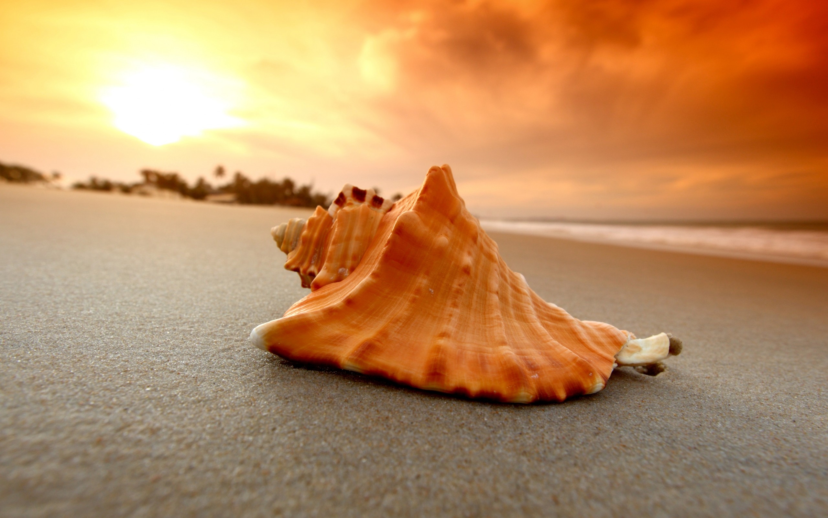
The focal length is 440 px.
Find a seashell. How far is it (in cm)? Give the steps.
Pixel: (435, 305)
Endpoints: (277, 242), (654, 368)
Apparent size = sqrt((654 - 277)^2 + (368 - 242)^2) = 397 px
True size: about 12.0 cm
Depth = focal length * true size / apparent size = 440 * 12.0 / 397 = 13.3 cm
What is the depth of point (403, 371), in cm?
11.8
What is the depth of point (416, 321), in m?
0.128
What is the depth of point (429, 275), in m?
0.136
